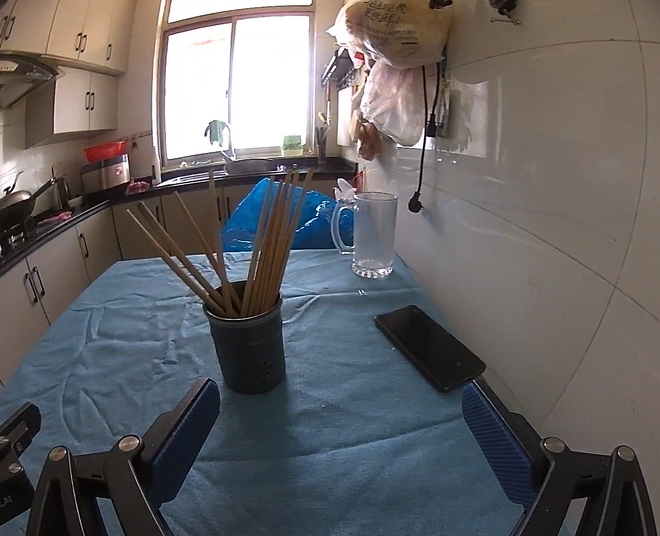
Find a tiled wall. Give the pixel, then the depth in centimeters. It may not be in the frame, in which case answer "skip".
(587, 251), 26.2 centimetres
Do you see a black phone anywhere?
yes
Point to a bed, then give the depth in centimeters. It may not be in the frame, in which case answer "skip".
skip
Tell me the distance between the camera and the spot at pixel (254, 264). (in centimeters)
31.0 centimetres
